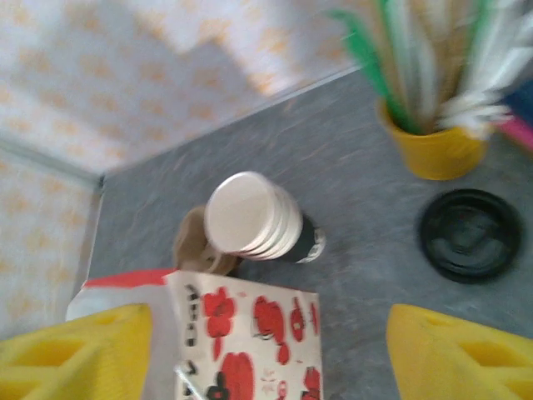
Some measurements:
The side of the image the glossy black round lid must move toward to reach the paper bag at x=248, y=339 is the left.
Looking at the image, the glossy black round lid is positioned relative to the paper bag at x=248, y=339 in this vertical direction: up.
